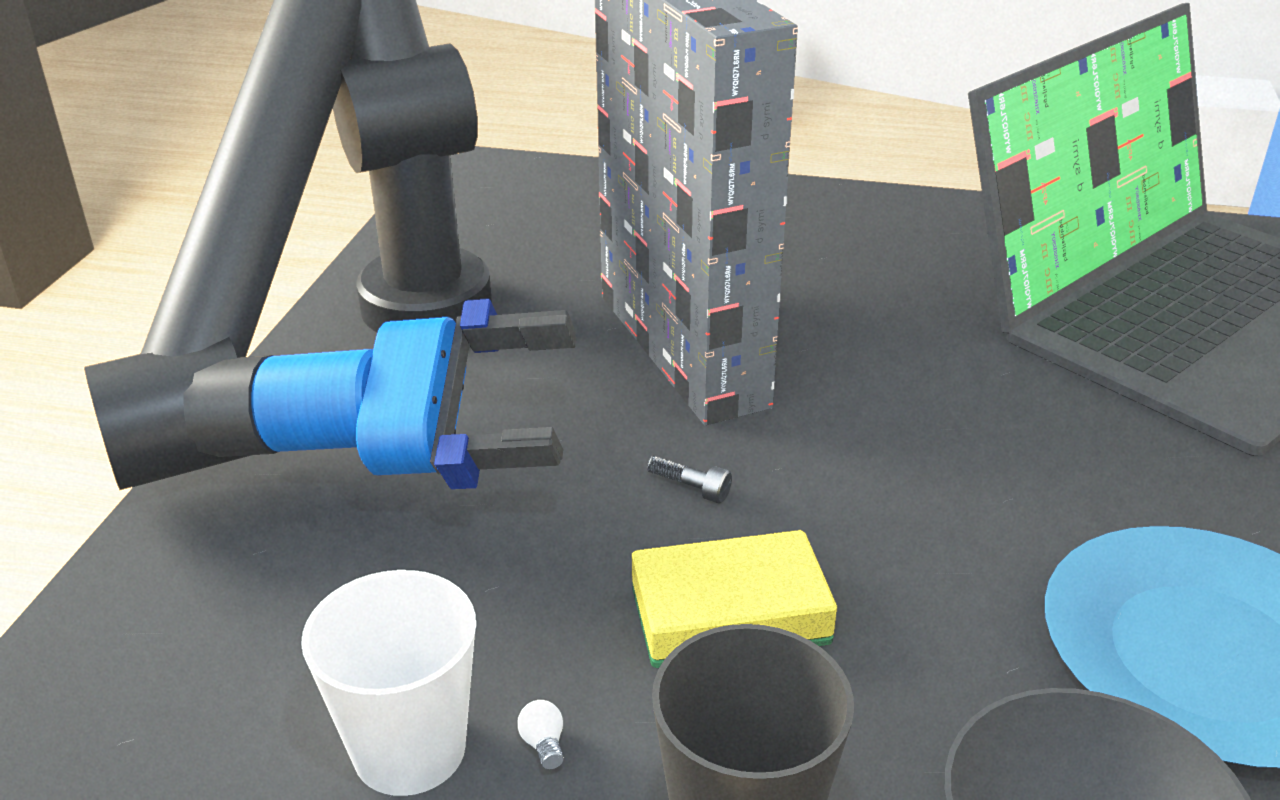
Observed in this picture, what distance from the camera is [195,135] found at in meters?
3.25

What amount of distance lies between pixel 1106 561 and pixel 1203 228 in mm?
491

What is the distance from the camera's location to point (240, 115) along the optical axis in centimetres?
85.2

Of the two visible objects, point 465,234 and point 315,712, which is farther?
point 465,234

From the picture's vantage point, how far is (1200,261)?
3.528 ft

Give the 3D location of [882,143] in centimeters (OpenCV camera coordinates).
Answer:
(61.5, -65.0, 318.3)

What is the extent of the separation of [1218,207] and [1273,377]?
7.113 ft

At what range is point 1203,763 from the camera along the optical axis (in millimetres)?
614

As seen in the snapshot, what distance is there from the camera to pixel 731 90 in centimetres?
76.4

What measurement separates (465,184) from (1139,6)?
237.8 centimetres

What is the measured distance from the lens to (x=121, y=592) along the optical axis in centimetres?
76.6

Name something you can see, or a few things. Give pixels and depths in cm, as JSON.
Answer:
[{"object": "laptop", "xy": [1128, 234], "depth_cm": 107.4}, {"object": "bulb", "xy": [543, 731], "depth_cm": 65.2}]

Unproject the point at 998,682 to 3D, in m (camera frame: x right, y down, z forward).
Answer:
(0.201, 0.158, 0.703)

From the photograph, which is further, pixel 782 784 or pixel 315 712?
pixel 315 712

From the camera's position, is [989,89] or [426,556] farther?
[989,89]

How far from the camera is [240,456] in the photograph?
81.7 centimetres

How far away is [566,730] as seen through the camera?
67.6 centimetres

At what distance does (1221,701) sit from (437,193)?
0.63 meters
